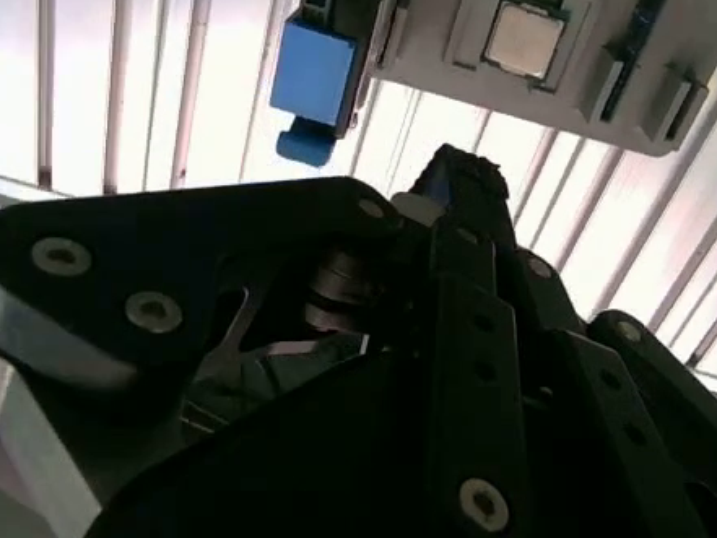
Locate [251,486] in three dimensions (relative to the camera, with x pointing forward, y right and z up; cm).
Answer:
(6.6, -1.0, -2.1)

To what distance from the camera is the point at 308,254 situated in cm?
10.4

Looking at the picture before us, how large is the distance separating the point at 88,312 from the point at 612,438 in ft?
0.21

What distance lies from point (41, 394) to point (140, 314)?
1.3 cm

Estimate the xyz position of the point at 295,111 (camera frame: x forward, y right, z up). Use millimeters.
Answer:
(194, -19, 47)

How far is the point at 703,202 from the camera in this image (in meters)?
0.36

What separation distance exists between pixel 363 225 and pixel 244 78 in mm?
276

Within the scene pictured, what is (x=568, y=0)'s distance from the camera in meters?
0.29

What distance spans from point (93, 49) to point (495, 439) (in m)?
0.36

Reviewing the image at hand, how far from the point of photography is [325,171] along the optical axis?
1.266ft

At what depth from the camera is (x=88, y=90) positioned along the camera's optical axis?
1.232 feet

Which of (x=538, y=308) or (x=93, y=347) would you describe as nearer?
(x=93, y=347)

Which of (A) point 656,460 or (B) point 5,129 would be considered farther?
(B) point 5,129

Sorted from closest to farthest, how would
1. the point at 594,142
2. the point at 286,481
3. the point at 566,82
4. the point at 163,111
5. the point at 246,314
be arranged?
the point at 286,481 < the point at 246,314 < the point at 566,82 < the point at 594,142 < the point at 163,111

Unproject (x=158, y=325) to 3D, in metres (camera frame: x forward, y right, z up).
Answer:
(0.075, -0.022, -0.006)

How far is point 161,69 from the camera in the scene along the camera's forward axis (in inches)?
14.30

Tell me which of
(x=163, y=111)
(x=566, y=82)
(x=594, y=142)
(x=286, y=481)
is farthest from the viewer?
(x=163, y=111)

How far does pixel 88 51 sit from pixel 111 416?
1.121 ft

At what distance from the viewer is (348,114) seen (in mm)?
196

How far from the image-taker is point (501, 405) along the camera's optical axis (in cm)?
7.8

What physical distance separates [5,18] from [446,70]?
0.24 metres

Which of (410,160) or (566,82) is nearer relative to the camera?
(566,82)

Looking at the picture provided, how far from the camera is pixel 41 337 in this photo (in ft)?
0.23
